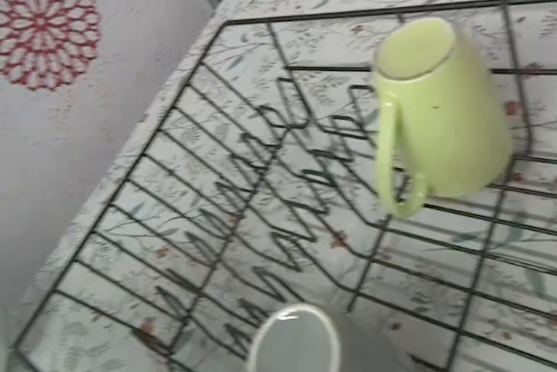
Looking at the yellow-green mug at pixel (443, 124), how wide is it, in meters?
0.083 m
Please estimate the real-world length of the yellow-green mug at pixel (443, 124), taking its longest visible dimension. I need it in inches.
4.7 in
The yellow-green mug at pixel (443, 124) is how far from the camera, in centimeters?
33.5 cm
